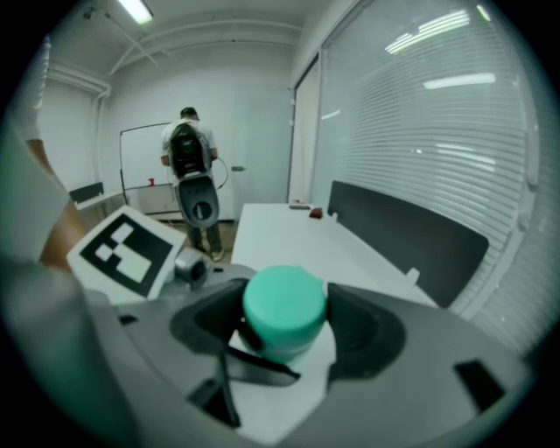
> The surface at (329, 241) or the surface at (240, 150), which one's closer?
I'd say the surface at (329, 241).
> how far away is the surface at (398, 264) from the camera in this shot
It's about 39.3 cm away.
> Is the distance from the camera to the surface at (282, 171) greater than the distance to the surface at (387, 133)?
Yes
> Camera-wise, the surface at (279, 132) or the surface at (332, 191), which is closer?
The closer one is the surface at (332, 191).
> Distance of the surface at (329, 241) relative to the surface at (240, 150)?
Estimated: 196.9 cm.
